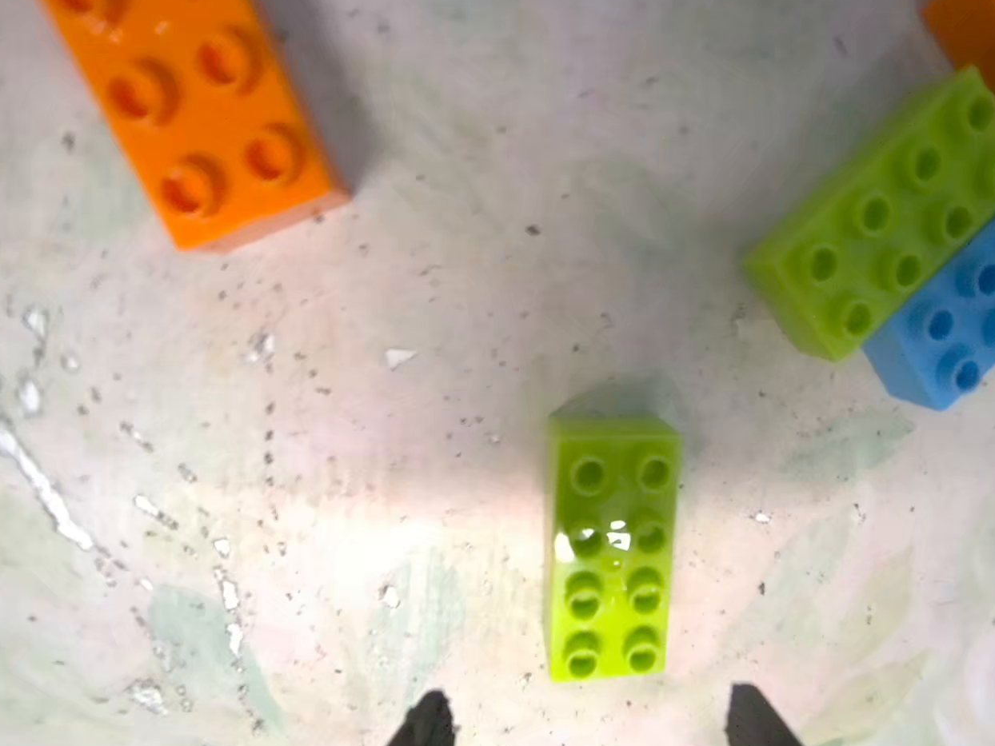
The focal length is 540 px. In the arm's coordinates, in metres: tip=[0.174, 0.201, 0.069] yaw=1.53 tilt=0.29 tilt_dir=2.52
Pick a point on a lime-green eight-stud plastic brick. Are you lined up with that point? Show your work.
Lime-green eight-stud plastic brick: pixel (612, 546)
Spot straight below the gripper: (553, 580)
Error right in the image ~ 0.015 m
Error up in the image ~ 0.008 m
Image right, in the arm's axes = (cos(yaw), sin(yaw)) = (cos(1.53), sin(1.53)) = (0.041, 0.999)
Image up, in the arm's axes = (-sin(yaw), cos(yaw)) = (-0.999, 0.041)
Move = error right * image right + error up * image up = 0.015 * (0.041, 0.999) + 0.008 * (-0.999, 0.041) = (-0.007, 0.015) m
Target = tip + move = (0.174, 0.201) + (-0.007, 0.015) = (0.167, 0.216) m
Length of the move = sqrt((-0.007)**2 + 0.015**2) = 0.017 m
Lined up (within 0.02 m)? 0.017 < 0.02, so yes
